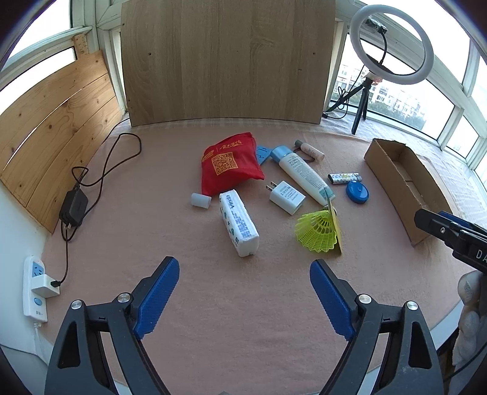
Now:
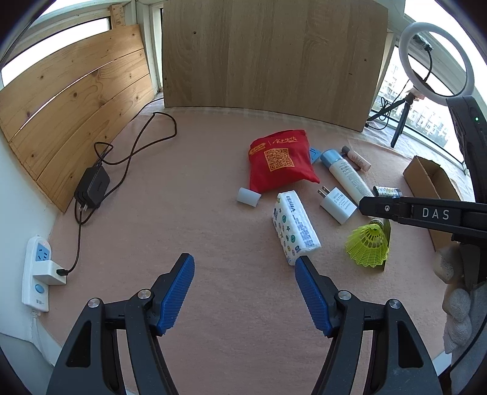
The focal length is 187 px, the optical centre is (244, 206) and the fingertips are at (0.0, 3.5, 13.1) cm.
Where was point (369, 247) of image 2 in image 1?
[322, 233]
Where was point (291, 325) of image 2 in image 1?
[246, 311]
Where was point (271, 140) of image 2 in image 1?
[219, 147]
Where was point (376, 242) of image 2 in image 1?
[329, 227]
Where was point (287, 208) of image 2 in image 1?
[226, 205]
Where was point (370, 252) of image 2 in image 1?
[323, 238]
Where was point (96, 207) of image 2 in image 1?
[78, 224]
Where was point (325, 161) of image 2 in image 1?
[275, 157]
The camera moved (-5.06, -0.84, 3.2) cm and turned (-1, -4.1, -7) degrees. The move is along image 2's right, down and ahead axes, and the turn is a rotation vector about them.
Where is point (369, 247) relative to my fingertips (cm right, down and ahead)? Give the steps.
Same point in image 1: (322, 233)
Lens distortion: too large to triangulate
Depth ≈ 20.6 cm
Right of the camera ≈ 16.7 cm
Down from the camera ≈ 5.4 cm
Offset = (right, down, depth) - fingertips = (16.7, 5.4, 20.6) - (0.0, 3.5, 13.1) = (16.7, 1.9, 7.5) cm
Between the fingers? no
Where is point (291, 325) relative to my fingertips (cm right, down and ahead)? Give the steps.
Same point in image 1: (246, 311)
Lens distortion: too large to triangulate
Depth ≈ 17.3 cm
Right of the camera ≈ 5.3 cm
Down from the camera ≈ 13.2 cm
Offset = (right, down, depth) - fingertips = (5.3, 13.2, 17.3) - (0.0, 3.5, 13.1) = (5.3, 9.7, 4.2) cm
Between the fingers? no
